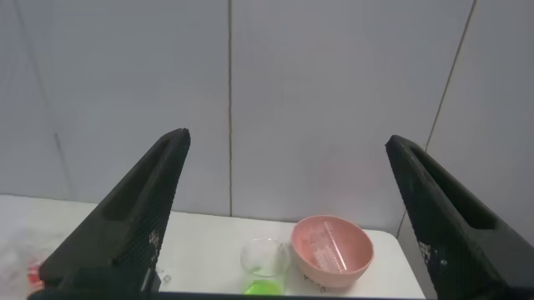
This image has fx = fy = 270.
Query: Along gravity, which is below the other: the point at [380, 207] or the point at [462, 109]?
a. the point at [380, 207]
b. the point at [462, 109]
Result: a
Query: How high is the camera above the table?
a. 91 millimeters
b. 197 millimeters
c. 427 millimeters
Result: c
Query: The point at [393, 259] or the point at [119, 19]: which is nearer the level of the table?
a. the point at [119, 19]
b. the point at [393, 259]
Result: b
